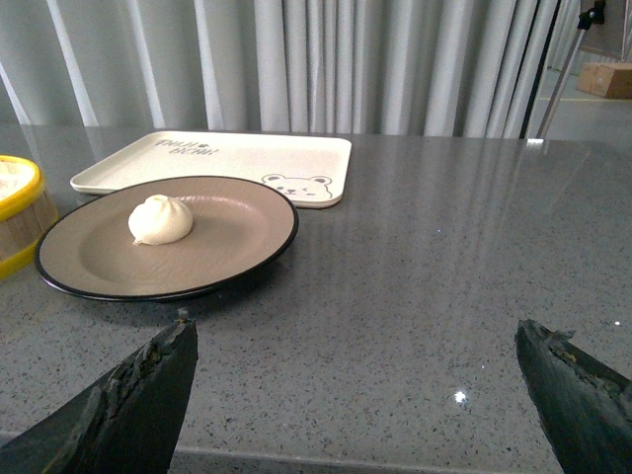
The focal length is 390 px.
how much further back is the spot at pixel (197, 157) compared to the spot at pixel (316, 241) 22.9 centimetres.
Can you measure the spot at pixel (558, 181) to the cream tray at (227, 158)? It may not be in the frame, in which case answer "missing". 51.4 centimetres.
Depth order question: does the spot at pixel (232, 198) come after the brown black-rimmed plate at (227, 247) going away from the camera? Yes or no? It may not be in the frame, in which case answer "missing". Yes.
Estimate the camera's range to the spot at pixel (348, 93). 74.5 centimetres.
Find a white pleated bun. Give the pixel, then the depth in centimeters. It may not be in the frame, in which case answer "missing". (160, 218), 36.4 centimetres
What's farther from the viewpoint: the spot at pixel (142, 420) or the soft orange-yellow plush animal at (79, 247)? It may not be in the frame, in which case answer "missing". missing
